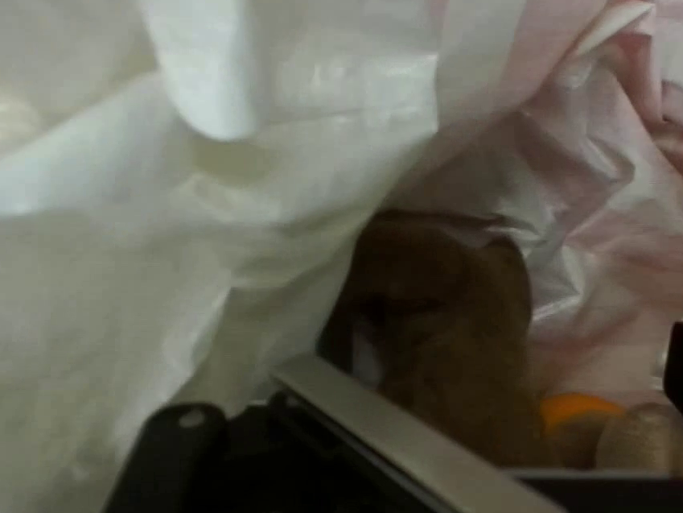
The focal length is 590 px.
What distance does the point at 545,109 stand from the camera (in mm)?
205

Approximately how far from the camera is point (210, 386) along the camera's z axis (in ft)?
0.474

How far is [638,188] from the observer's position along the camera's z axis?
205mm

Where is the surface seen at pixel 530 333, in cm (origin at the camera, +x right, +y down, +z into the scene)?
(7.4, 3.0, 22.5)

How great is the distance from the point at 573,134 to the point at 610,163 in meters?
0.017

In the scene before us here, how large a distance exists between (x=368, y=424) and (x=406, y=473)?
0.014 m

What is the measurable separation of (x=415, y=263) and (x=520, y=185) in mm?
57

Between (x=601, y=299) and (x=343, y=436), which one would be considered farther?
(x=601, y=299)

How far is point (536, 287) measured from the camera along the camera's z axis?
0.735 feet

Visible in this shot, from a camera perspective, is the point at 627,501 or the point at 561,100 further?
the point at 561,100

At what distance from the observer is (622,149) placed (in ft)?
0.664

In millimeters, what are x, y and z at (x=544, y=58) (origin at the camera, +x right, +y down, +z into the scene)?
(65, -63, 183)

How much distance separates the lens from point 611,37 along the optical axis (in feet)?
0.630

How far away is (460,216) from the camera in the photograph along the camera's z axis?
222 millimetres

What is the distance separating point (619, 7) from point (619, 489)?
164 millimetres

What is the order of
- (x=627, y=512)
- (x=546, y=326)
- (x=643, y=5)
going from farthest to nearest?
(x=546, y=326)
(x=643, y=5)
(x=627, y=512)

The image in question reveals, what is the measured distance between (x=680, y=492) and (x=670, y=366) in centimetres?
7.7

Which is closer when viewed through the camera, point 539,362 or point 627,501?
point 627,501

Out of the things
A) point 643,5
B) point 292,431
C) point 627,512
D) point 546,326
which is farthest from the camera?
point 546,326

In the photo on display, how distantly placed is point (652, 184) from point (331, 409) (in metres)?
0.159

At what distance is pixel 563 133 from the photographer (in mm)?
206

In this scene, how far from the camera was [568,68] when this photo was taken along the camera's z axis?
7.74 inches

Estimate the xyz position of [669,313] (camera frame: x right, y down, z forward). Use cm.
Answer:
(13.3, 2.3, 22.8)
